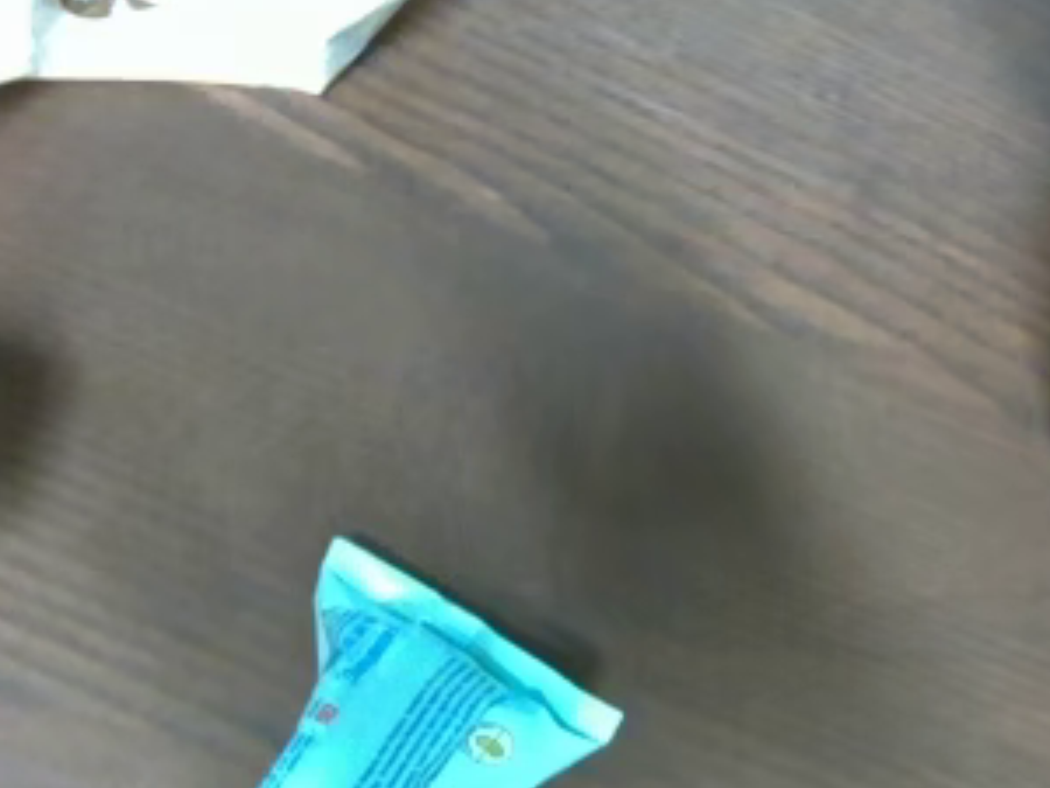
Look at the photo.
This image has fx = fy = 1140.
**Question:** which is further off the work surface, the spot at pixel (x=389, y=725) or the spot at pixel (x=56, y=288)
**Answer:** the spot at pixel (x=389, y=725)

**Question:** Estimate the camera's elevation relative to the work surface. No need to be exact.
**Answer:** about 0.30 m

